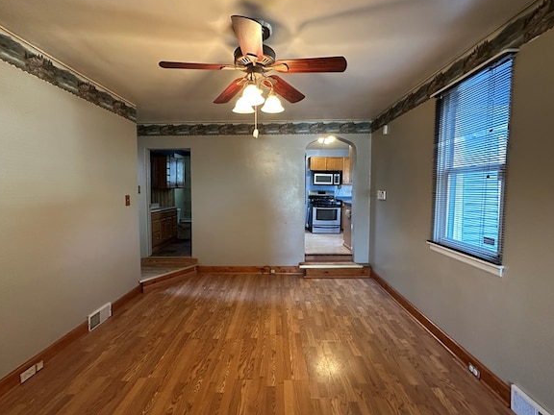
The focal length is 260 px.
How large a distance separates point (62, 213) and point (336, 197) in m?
6.37

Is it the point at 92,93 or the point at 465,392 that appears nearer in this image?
the point at 465,392

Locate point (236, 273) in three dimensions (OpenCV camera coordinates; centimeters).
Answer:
(-68, 108, 426)

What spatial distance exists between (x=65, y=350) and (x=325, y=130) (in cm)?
403

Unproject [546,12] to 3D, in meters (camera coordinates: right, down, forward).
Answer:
(1.48, -1.07, 1.42)

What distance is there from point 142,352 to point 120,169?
1982 millimetres

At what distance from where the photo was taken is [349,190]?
731cm

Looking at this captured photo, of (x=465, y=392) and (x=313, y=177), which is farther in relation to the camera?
(x=313, y=177)

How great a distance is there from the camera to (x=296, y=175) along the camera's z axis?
416cm

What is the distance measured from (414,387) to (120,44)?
10.6 ft

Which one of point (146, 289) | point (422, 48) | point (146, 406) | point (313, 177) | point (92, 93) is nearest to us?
point (146, 406)

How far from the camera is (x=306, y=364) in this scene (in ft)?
6.71

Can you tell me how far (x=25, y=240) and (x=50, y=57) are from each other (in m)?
1.47

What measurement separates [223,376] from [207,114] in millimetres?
3206

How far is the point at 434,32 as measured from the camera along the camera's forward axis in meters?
1.75

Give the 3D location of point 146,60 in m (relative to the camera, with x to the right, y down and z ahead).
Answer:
(-1.08, -1.23, 2.08)

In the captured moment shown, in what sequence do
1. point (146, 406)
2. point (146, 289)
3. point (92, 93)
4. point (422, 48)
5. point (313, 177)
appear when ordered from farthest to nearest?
point (313, 177) > point (146, 289) > point (92, 93) > point (422, 48) > point (146, 406)

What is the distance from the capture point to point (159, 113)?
3630 millimetres

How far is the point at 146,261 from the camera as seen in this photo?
419 cm

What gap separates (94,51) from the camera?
76.8 inches

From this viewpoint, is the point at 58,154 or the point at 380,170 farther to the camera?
the point at 380,170

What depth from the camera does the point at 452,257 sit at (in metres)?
2.21

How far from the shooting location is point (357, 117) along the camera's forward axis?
3.98 meters
